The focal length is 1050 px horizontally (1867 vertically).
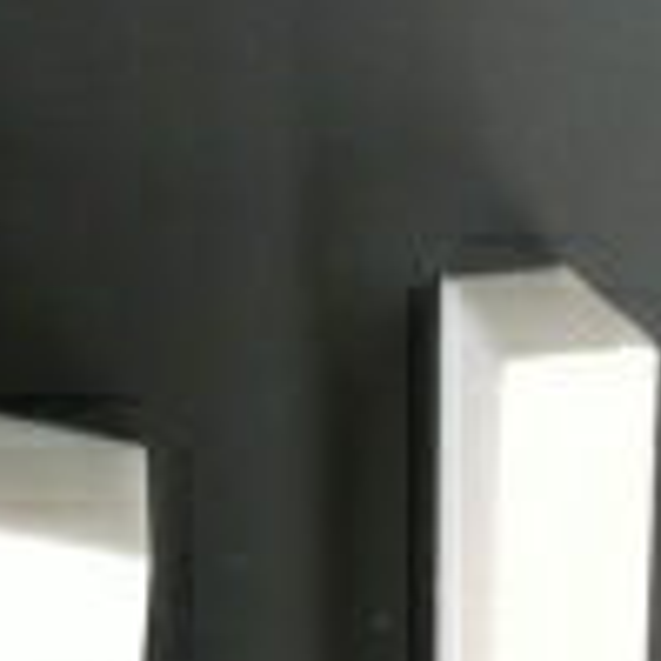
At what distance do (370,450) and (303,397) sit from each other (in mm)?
12

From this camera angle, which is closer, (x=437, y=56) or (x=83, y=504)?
(x=83, y=504)

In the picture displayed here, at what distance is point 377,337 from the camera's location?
167 mm

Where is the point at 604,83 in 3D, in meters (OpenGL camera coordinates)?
(0.042, 0.021, -0.169)

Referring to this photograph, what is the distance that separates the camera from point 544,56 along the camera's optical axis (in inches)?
6.58

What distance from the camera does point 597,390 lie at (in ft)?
0.46

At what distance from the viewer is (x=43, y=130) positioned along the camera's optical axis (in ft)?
0.51

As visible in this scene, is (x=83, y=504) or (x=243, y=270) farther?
(x=243, y=270)

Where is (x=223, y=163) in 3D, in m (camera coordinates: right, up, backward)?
(-0.016, 0.014, -0.160)

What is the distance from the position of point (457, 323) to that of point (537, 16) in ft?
0.10

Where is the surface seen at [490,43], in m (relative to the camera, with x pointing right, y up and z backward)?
(0.024, 0.025, -0.165)

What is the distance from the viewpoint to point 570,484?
14.2cm

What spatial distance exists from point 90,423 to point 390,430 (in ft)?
0.16

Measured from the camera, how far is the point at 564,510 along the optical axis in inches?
5.60

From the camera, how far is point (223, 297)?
0.16 meters

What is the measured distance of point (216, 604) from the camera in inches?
6.59

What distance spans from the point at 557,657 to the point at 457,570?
0.02 metres

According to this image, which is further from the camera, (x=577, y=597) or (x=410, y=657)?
(x=410, y=657)

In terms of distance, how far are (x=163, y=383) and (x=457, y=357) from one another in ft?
0.15

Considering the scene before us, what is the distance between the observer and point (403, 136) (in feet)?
0.54

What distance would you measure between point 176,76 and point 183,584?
45 millimetres
